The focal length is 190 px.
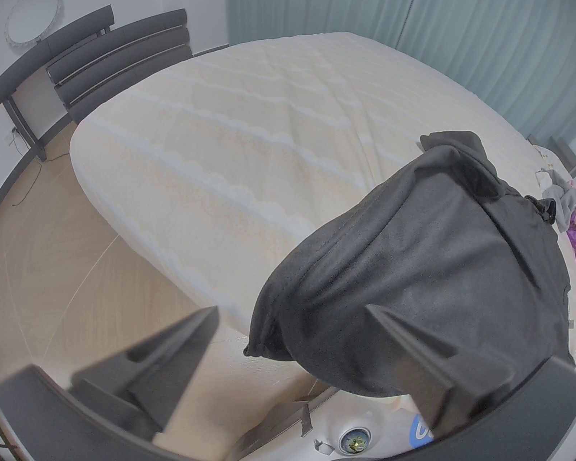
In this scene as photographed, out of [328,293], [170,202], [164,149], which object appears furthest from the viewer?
[164,149]

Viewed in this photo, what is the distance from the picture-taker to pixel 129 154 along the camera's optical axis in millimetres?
158

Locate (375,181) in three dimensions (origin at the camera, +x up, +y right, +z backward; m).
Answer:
(0.047, 0.085, -0.167)

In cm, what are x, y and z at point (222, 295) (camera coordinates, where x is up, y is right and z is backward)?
(-4.4, -4.5, -12.1)

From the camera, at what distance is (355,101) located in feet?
0.781

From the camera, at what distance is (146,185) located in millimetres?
146

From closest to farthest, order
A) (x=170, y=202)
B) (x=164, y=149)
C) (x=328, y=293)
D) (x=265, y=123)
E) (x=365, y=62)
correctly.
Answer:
(x=328, y=293) < (x=170, y=202) < (x=164, y=149) < (x=265, y=123) < (x=365, y=62)

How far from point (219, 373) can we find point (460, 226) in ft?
1.983

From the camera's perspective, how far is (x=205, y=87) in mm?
225

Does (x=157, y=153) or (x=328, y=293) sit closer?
(x=328, y=293)

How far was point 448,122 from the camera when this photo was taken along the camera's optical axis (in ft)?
0.910

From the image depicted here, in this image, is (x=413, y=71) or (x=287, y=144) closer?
(x=287, y=144)

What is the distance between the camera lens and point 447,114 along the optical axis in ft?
0.982

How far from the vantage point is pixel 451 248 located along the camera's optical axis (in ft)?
0.474

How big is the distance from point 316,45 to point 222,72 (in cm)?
40.4

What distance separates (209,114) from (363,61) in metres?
0.498

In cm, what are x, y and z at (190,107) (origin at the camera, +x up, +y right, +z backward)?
(15.8, -12.8, -19.7)

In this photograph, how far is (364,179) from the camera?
0.166 meters

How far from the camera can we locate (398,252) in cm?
13.8

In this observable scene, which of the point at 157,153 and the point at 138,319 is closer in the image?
the point at 157,153

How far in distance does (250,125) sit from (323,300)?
18.6 centimetres

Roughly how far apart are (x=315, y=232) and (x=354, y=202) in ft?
0.166

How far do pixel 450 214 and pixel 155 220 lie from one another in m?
0.286
